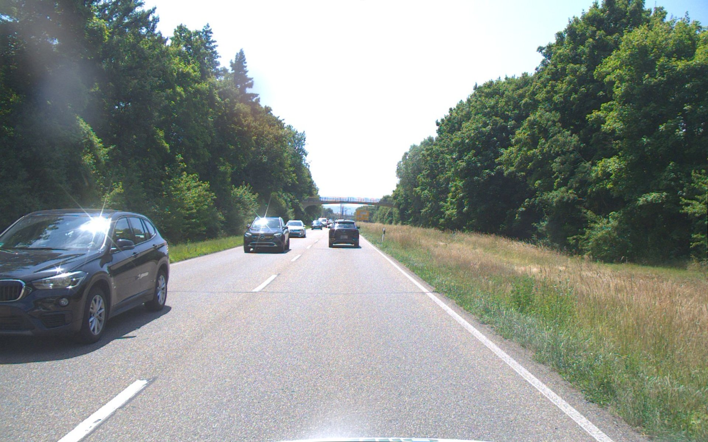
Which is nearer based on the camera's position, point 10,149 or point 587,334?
point 587,334

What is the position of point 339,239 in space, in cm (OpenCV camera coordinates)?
(-113, 115, 3309)

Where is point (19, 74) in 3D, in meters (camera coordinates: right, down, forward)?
(-12.77, -5.11, 22.36)

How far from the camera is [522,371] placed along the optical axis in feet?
20.5

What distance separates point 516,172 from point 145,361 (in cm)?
4687

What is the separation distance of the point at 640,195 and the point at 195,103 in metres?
33.4

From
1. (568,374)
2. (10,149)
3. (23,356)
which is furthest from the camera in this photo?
(10,149)

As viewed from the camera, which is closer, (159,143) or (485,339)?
(485,339)

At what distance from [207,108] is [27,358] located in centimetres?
4647

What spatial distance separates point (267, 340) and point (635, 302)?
17.3 ft

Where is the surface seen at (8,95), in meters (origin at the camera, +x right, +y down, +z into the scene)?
(-12.61, -4.16, 21.38)

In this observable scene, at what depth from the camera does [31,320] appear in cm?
740

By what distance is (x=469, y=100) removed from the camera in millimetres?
67647

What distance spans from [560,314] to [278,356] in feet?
15.7

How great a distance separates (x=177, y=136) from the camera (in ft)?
145

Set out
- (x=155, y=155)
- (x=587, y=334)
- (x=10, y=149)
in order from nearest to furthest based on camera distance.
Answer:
(x=587, y=334)
(x=10, y=149)
(x=155, y=155)

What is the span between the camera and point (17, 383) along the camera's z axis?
218 inches

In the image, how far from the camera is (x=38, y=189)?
877 inches

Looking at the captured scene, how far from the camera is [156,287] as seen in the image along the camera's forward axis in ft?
30.6

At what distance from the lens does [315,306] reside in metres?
10.8

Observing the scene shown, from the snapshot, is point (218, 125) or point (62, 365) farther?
point (218, 125)

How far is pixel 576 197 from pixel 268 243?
19.5m

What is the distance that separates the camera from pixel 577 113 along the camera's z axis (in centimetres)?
4152
